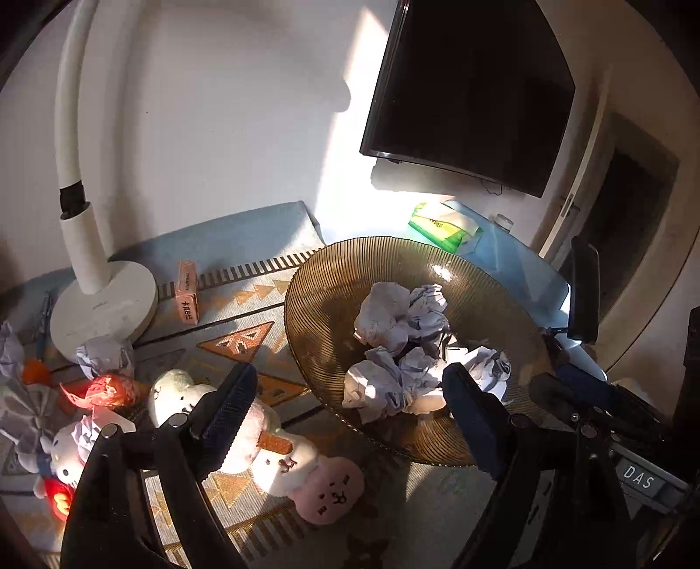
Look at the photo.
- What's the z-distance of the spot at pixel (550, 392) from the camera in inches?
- 4.4 inches
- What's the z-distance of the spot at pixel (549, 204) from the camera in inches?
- 52.5 inches
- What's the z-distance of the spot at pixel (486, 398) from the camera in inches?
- 3.2 inches
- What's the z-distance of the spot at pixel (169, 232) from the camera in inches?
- 12.5 inches
